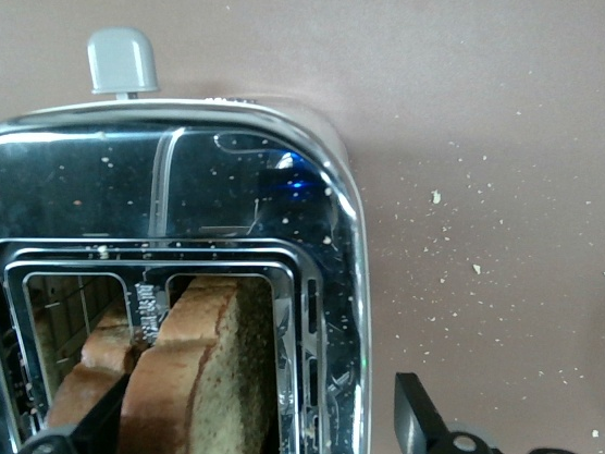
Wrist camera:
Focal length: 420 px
Seen from the camera, is the motion left or right when the hand shifts sideways from where the toaster near (85, 207) is to where the bread slice near (199, 403) is?
Answer:
right
Measuring each object's horizontal distance from the right edge of the image, which is farther, the toaster near (85, 207) or the bread slice near (199, 403)?
Answer:
the toaster
